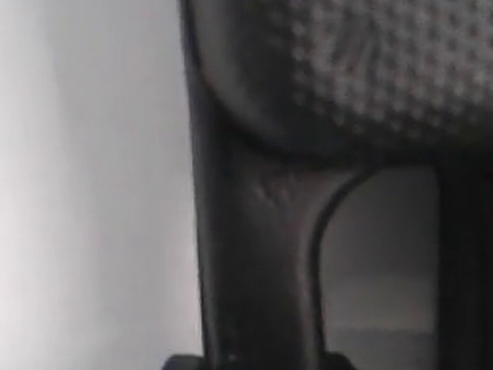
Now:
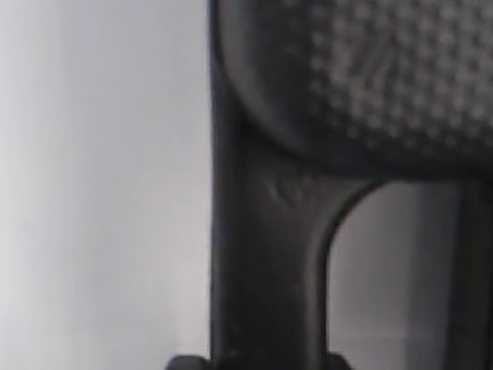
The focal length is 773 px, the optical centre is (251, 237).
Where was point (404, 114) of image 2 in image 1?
moved
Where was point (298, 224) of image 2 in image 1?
moved
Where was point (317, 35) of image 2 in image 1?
moved
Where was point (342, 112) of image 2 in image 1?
moved
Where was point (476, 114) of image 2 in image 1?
moved
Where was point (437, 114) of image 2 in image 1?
moved
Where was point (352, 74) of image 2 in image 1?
moved
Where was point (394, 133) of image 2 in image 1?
moved
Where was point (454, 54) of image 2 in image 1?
moved
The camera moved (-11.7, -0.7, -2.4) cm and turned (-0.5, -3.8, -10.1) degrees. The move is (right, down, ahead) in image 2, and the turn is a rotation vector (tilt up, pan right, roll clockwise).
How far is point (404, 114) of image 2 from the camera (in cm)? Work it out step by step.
In image 1: it moved, so can't triangulate
Estimated depth ~ 7.2 cm
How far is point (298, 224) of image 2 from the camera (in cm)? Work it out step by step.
In image 1: it moved, so can't triangulate
Estimated depth ~ 9.4 cm
